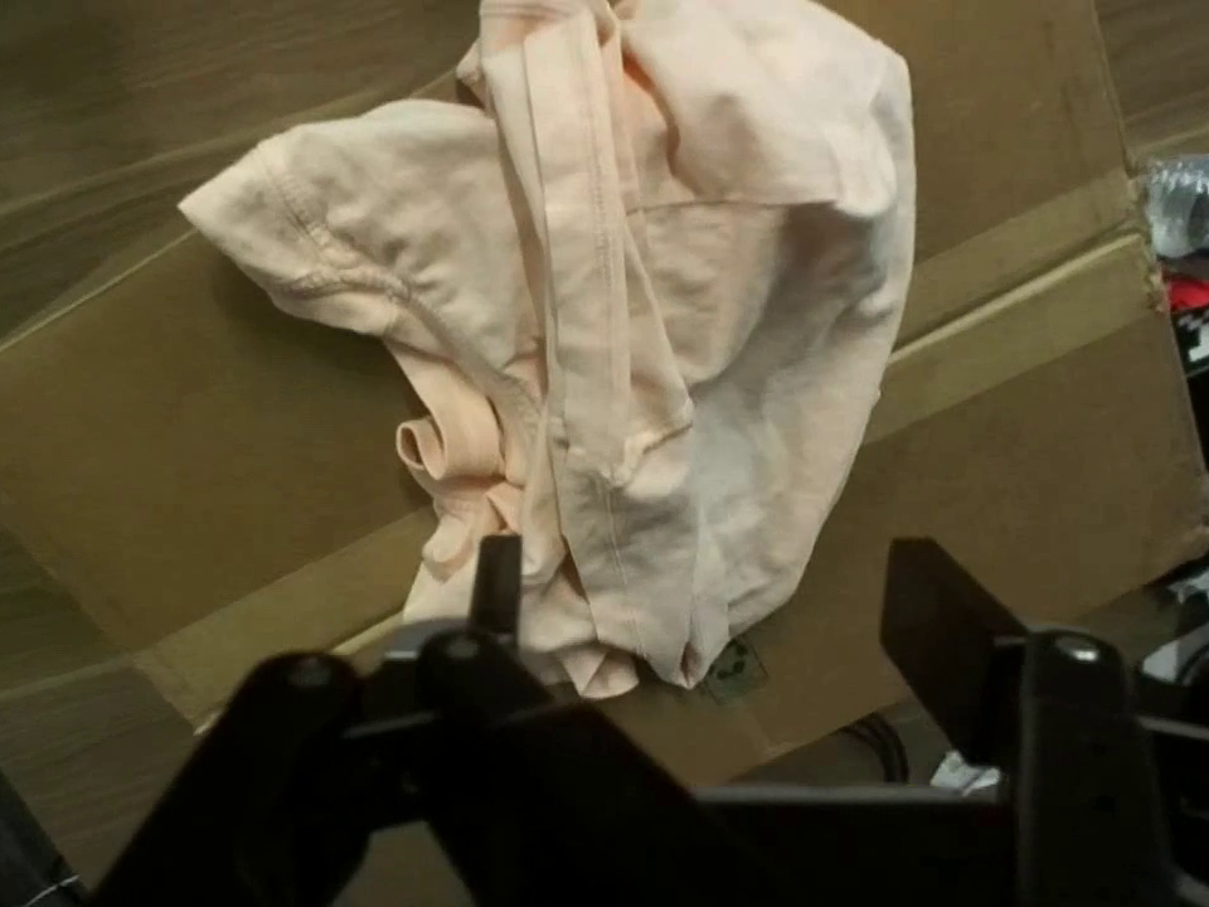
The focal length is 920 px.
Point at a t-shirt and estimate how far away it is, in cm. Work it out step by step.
Pixel: (763, 279)
Opposite edges: (397, 450), (916, 170)
Span in the image = √((916 − 397)² + (450 − 170)²) = 590 px
Actual span ≈ 20.9 cm
Depth = focal length × actual span ÷ span in the image = 920 × 20.9 ÷ 590 = 32.6 cm
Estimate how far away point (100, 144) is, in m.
0.564
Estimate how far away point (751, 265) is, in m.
0.297
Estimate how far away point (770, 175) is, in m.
0.276
